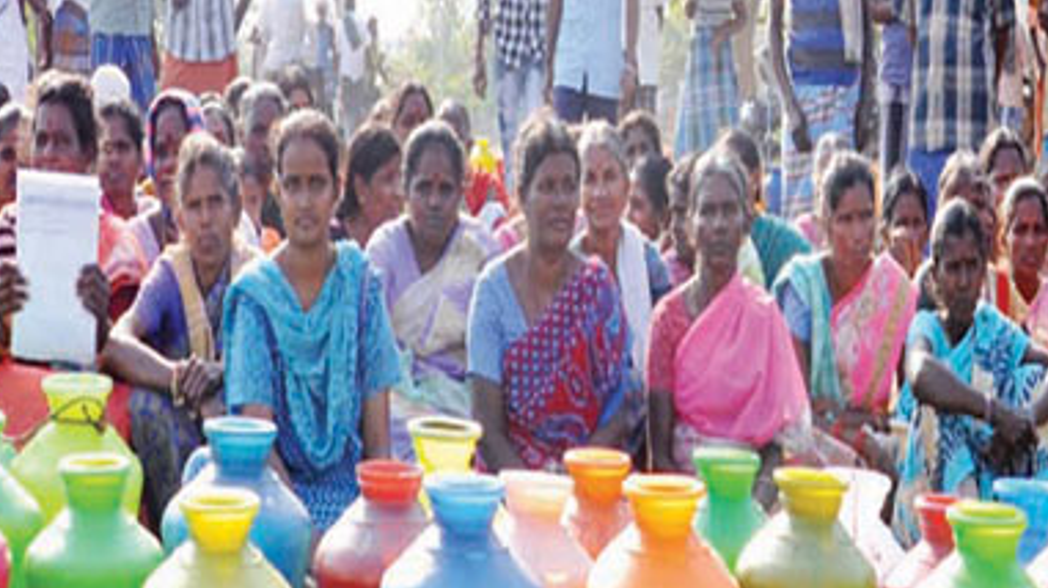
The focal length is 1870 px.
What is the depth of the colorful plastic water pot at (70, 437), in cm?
402.0
